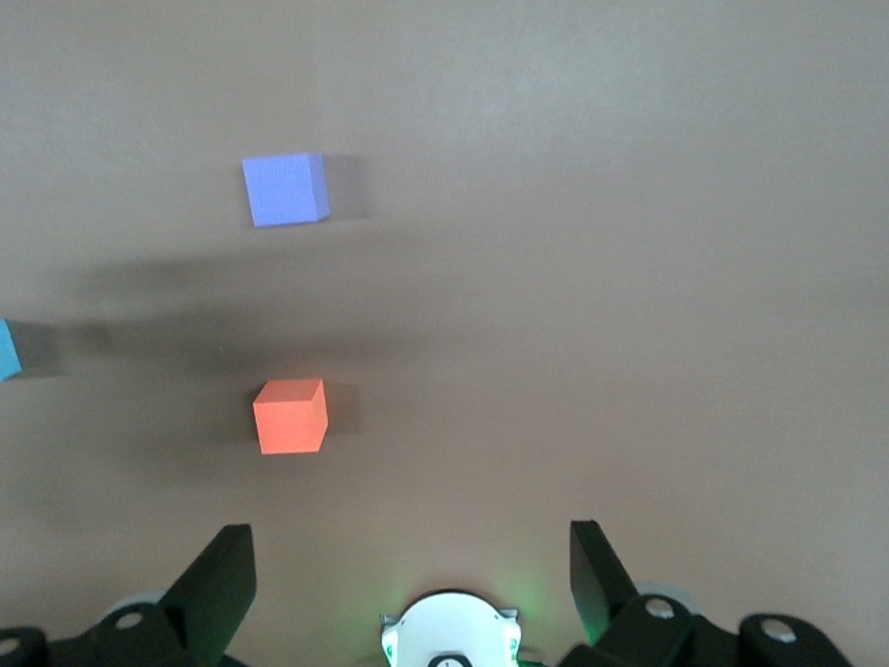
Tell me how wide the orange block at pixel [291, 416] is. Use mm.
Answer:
76 mm wide.
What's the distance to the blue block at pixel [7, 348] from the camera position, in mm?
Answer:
The camera is 584 mm from the blue block at pixel [7, 348].
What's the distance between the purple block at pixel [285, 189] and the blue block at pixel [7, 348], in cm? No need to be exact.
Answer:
That's roughly 38 cm.
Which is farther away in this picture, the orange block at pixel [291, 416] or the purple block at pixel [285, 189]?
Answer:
The orange block is further.
